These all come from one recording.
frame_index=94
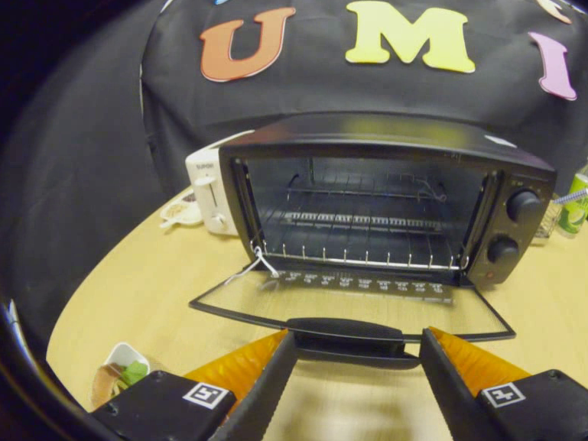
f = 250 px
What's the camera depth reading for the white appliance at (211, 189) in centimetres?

36.1

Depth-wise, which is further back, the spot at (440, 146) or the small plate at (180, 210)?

small plate at (180, 210)

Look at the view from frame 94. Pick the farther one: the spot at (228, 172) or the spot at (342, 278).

spot at (342, 278)

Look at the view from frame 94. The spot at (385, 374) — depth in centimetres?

16.5

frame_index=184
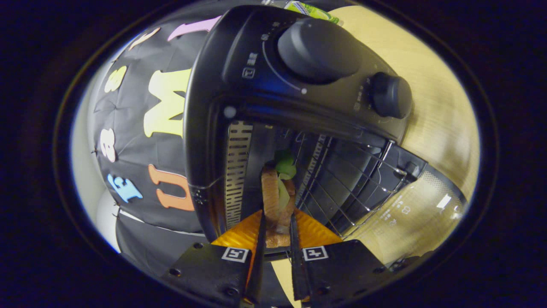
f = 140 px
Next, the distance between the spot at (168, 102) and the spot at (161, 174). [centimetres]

38.4

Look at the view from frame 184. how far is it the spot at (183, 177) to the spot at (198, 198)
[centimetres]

59.4

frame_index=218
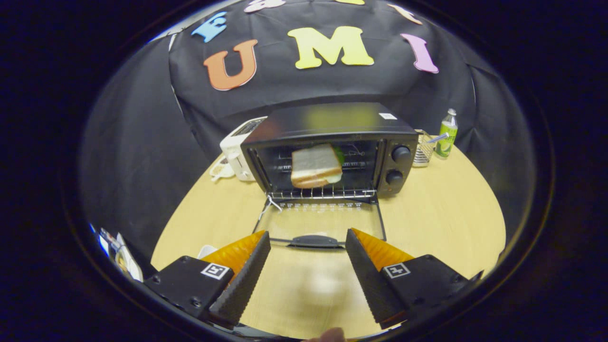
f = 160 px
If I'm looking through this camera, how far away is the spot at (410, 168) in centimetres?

25.8

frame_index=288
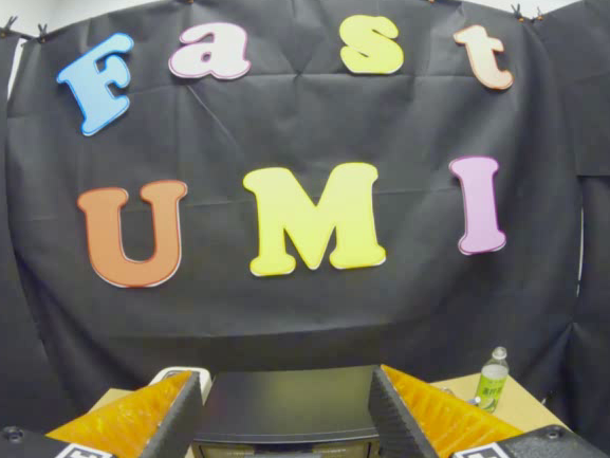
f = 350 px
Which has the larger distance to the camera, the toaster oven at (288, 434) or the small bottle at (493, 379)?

small bottle

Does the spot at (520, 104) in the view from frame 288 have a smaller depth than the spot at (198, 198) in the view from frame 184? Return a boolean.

False

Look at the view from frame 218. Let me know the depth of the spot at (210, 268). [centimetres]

6.2

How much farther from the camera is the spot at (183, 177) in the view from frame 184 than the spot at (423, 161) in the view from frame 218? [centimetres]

14.7

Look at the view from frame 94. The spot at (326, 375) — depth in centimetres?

17.4

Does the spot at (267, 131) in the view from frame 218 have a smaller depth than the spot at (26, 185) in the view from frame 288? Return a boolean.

True

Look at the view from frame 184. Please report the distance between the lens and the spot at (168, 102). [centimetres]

38.7

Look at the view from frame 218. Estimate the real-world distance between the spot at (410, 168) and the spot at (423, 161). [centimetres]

19.1

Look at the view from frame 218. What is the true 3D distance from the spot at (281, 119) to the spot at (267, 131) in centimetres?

7.2

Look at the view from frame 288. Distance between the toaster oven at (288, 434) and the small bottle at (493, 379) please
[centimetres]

42.2

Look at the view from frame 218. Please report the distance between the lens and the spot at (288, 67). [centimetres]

48.5

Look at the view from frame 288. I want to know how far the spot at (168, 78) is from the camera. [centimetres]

83.7

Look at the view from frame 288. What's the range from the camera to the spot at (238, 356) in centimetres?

79.9

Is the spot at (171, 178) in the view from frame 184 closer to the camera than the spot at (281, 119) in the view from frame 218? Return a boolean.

False

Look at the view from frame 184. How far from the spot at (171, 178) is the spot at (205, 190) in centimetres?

65.1

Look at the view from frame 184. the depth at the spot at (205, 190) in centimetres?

6.3

